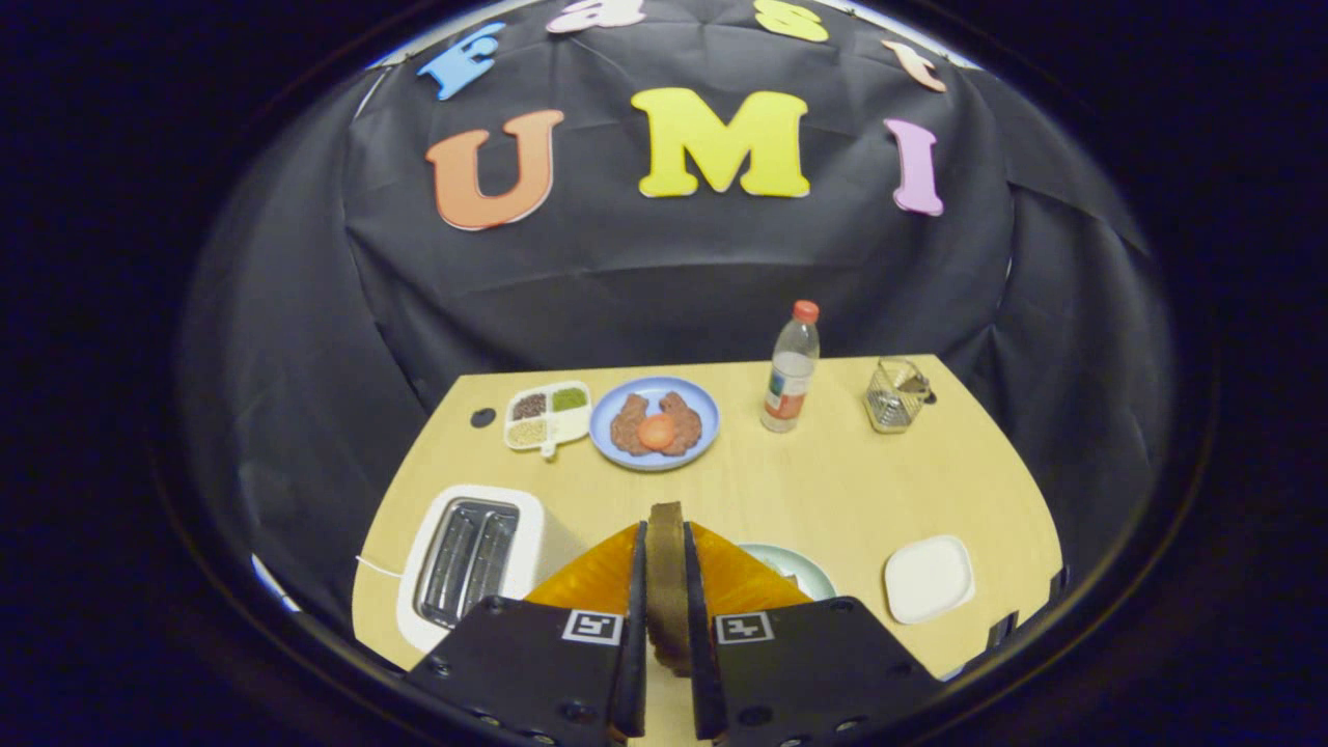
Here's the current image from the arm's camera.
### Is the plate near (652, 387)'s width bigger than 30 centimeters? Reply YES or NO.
NO

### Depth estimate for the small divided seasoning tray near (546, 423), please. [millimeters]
519

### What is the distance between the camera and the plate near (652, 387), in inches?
23.2

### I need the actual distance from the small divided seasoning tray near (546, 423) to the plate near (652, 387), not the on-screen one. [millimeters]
198

